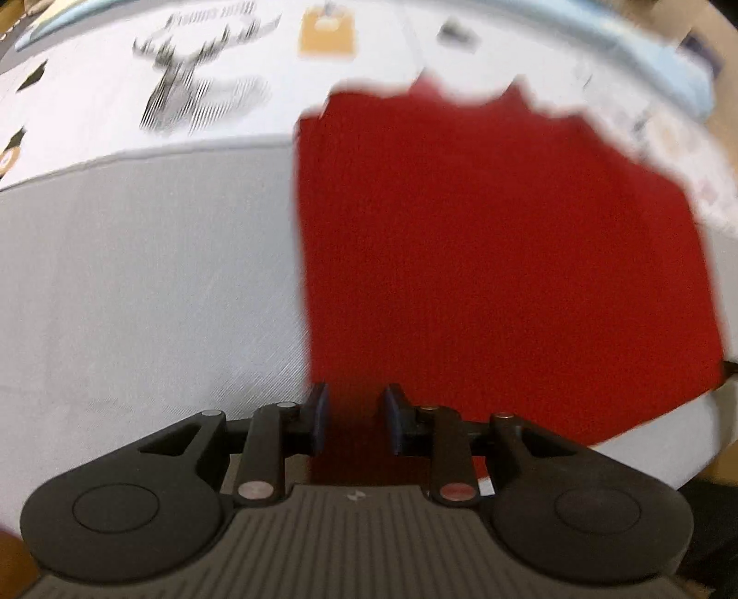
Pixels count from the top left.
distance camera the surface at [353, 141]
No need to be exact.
The surface at [353, 141] sits 24 centimeters from the camera.
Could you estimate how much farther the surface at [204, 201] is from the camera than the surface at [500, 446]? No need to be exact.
The depth of the surface at [204, 201] minus the depth of the surface at [500, 446] comes out to 14 centimeters.
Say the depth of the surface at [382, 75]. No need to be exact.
The range from the camera to the surface at [382, 75] is 28 centimeters.
